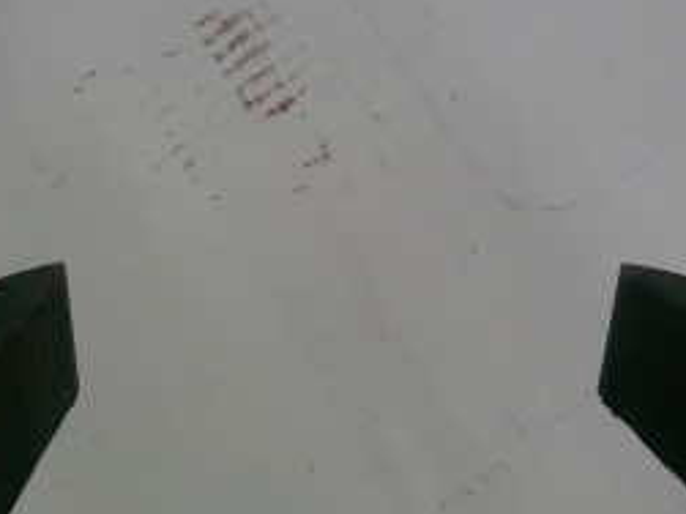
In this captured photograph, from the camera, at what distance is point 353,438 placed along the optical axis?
0.860 ft

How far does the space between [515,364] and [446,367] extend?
0.03 metres

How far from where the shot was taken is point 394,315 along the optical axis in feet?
0.90

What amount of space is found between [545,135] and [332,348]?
0.469ft

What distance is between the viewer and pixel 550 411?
10.41 inches

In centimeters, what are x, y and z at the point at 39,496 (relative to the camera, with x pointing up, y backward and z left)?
(-10.9, -25.7, 13.8)

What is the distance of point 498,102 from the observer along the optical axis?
0.972 ft

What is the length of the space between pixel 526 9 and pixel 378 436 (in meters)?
0.22

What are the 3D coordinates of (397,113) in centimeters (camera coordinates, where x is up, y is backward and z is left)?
(7.0, -29.6, -2.6)

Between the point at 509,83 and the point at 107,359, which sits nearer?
the point at 107,359

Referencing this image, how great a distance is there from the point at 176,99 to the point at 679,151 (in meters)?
0.24

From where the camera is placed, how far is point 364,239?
11.10 inches

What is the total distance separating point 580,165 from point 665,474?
0.14 meters

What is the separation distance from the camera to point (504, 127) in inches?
11.56

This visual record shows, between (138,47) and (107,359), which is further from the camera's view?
(138,47)

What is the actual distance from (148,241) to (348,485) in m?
0.14

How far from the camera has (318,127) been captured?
294 millimetres

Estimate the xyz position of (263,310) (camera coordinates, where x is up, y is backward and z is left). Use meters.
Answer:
(-0.025, -0.275, 0.037)

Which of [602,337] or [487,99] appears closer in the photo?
[602,337]

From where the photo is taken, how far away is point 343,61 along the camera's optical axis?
30.2cm

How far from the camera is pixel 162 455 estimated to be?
26.1cm
